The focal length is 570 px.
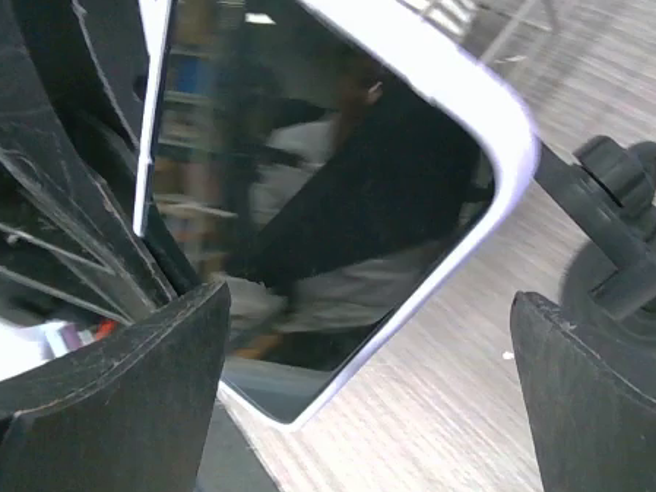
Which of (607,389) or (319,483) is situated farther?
(319,483)

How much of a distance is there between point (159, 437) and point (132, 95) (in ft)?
0.329

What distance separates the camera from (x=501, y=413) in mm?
369

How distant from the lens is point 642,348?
32.3cm

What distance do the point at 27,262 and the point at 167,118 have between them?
91 mm

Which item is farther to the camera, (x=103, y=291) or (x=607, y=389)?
(x=103, y=291)

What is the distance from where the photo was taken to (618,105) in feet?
1.278

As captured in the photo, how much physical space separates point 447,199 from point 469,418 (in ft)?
1.020

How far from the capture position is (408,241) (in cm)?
10.9

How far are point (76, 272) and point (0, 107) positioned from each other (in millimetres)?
61

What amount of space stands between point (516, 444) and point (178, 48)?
330mm

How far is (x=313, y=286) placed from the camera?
0.442 feet

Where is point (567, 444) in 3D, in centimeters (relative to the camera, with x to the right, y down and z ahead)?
(4.4, 3.6, 10.2)

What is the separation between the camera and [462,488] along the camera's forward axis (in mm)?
368

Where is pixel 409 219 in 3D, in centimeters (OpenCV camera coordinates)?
(1.5, -0.5, 10.6)

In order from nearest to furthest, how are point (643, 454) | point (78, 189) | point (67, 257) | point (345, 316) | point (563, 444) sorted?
point (643, 454) → point (563, 444) → point (345, 316) → point (78, 189) → point (67, 257)

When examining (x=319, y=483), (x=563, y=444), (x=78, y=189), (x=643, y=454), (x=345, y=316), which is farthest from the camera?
(x=319, y=483)

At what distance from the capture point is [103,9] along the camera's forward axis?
0.500ft

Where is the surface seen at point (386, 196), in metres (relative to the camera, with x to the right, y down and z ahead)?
(0.011, -0.009, 0.106)

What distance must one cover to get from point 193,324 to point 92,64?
0.080 m

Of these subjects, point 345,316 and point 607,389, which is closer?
point 607,389

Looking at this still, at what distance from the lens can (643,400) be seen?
7.2 cm

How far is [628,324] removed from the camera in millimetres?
329
